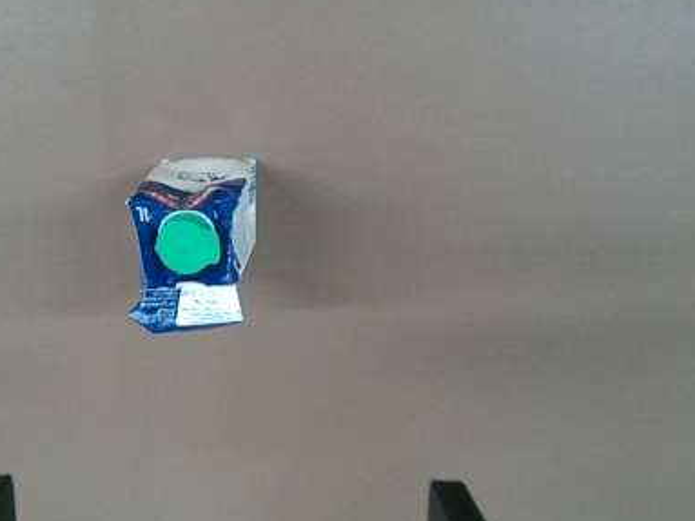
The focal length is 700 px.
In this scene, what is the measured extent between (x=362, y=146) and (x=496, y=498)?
338 mm

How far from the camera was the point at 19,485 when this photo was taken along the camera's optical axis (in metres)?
0.598

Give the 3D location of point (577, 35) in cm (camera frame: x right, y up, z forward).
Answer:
(17.6, 17.4, 55.5)

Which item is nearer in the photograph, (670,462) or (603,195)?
(603,195)

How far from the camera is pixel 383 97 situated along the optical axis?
1.804 ft

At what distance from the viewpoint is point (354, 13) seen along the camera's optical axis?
0.532 metres

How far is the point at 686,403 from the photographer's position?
2.109ft

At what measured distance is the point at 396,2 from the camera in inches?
20.99

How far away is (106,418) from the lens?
0.591 meters

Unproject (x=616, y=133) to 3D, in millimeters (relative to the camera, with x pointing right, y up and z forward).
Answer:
(211, 101, 577)

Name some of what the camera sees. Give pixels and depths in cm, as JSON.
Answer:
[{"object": "milk", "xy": [195, 269], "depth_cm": 36.9}]

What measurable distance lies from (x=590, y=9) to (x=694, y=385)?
13.06 inches

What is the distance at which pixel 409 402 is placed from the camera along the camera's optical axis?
2.019ft

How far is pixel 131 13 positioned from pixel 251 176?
16.8 cm

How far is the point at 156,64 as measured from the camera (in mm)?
524

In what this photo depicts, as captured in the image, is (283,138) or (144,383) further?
(144,383)

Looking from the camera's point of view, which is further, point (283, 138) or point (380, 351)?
point (380, 351)

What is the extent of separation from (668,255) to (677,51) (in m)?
0.163
